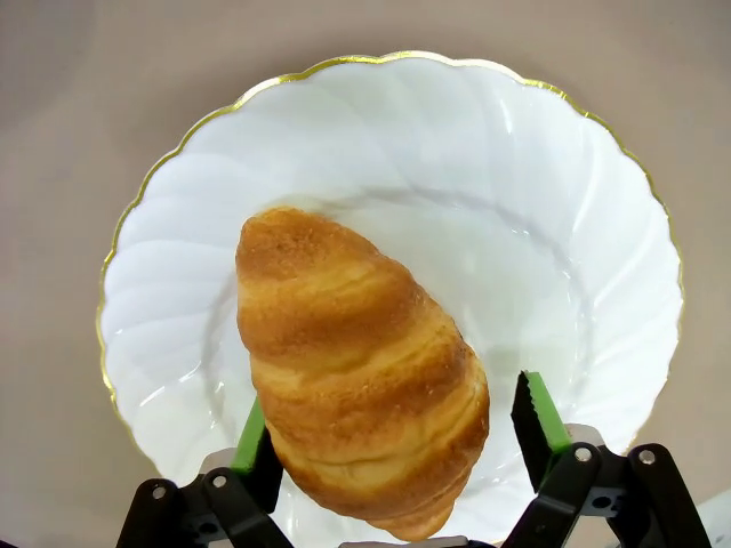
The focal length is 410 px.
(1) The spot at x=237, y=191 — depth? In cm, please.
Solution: 11.1
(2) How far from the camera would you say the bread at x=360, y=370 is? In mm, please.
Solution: 101
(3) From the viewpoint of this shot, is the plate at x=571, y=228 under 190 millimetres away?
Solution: Yes.
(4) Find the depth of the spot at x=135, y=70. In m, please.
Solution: 0.105
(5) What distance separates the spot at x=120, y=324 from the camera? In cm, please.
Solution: 12.5
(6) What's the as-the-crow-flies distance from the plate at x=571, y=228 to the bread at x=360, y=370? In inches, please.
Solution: 3.1
